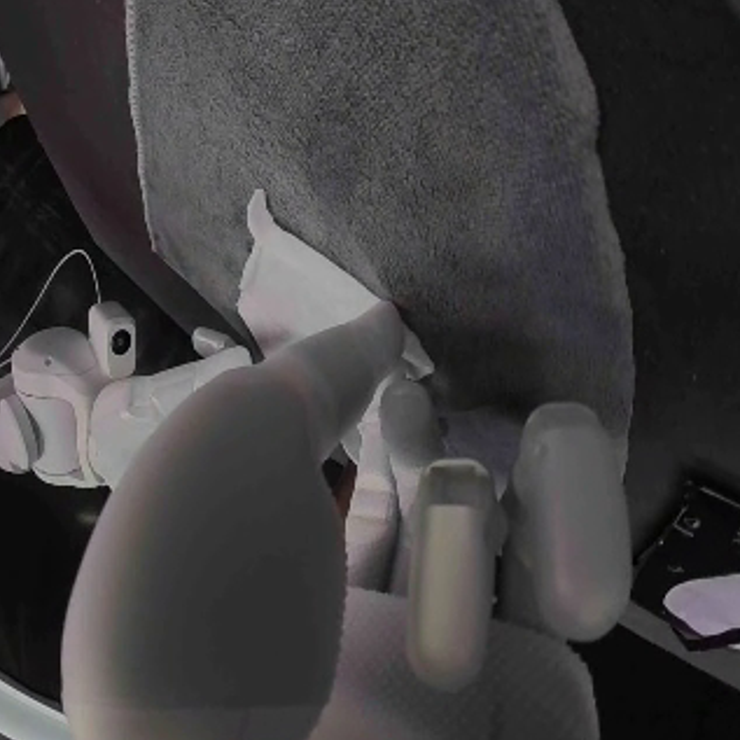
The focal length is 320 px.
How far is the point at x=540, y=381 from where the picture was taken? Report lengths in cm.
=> approximately 10.1 cm
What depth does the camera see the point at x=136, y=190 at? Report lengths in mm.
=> approximately 190 mm
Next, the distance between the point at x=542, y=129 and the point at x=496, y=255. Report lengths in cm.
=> approximately 3.1 cm
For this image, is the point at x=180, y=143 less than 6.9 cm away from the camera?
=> no
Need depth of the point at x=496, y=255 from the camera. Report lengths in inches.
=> approximately 3.2 in
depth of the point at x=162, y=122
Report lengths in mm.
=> approximately 109 mm
